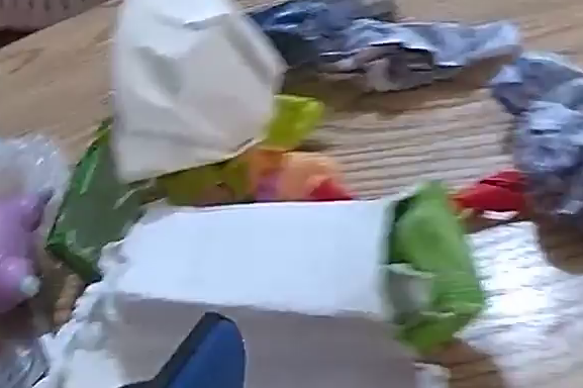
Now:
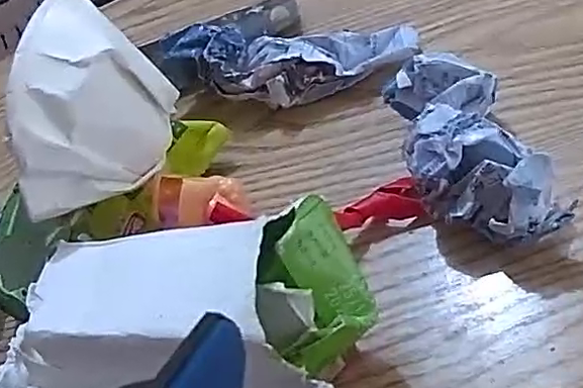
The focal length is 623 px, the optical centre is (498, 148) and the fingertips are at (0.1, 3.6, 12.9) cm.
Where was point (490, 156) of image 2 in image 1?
out of view
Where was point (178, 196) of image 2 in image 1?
[280, 169]
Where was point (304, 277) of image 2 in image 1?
[425, 260]
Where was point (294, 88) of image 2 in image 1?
[394, 73]
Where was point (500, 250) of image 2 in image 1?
out of view
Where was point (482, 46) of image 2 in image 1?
out of view
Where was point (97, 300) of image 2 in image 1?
[194, 267]
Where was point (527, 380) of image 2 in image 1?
out of view
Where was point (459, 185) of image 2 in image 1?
[566, 183]
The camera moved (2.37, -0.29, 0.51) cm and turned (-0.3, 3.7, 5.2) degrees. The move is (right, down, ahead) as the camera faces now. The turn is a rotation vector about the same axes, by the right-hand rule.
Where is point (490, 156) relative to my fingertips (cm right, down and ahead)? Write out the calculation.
In image 1: out of view, so can't triangulate
Depth ≈ 19.5 cm
Right of the camera = (x − centre x) × depth / focal length = (490 − 498) × 19.5 / 623 = -0.3 cm
Down from the camera = (y − centre y) × depth / focal length = (156 − 148) × 19.5 / 623 = 0.3 cm
From the fingertips = (right, down, depth) − fingertips = (-0.3, 0.3, 19.5) − (0.1, 3.6, 12.9) = (-0.4, -3.3, 6.6) cm
Would closing now pinch that exact spot? no
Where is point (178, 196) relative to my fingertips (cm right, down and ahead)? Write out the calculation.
In image 1: (280, 169)
Lens distortion: too large to triangulate
Depth ≈ 19.5 cm
Right of the camera ≈ -11.1 cm
Down from the camera ≈ 1.7 cm
From the fingertips = (right, down, depth) − fingertips = (-11.1, 1.7, 19.5) − (0.1, 3.6, 12.9) = (-11.2, -1.9, 6.6) cm
Would closing now pinch that exact spot? no
